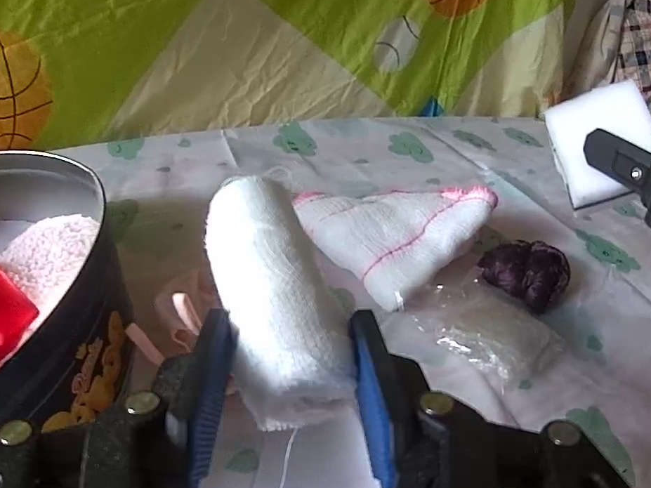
Suppose the image is cut in two down the middle and only the left piece is saved. Is the purple scrunchie in the saved piece?
Answer: no
After exchanging the two side halves of this picture, would the right half contain the purple scrunchie?
Answer: no
